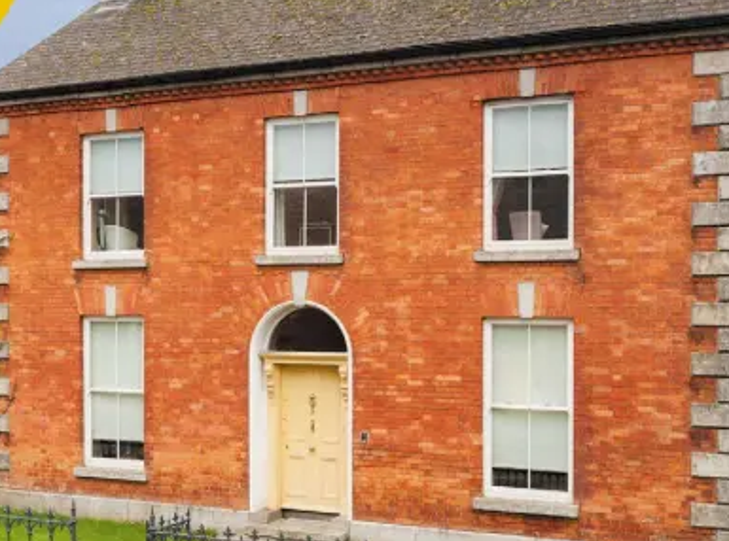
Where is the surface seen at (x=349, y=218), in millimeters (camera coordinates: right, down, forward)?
(-222, -769, 14548)

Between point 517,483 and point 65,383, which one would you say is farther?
point 65,383

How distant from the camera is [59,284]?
16.7 m

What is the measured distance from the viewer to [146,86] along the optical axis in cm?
1588

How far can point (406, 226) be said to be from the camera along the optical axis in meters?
14.1

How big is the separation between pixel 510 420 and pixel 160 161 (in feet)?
22.9

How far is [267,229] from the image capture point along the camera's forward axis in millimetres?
15137

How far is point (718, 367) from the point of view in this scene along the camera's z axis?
482 inches

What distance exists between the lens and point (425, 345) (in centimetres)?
1398

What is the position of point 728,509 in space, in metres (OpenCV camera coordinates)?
(4.55, 3.00, 12.14)

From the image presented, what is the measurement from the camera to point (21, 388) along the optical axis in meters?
17.0

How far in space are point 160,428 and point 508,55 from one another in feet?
26.0

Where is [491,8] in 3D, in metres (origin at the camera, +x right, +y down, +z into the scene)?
(1.86, -3.84, 14.37)

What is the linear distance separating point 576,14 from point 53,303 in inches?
381

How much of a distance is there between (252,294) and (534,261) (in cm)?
445

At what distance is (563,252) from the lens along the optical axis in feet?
43.0

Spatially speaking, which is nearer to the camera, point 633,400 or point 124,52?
point 633,400

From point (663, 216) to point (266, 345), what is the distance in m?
6.30

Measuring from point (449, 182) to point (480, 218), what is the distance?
2.27 feet

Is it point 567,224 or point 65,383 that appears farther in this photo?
point 65,383

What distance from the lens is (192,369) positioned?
15.6m
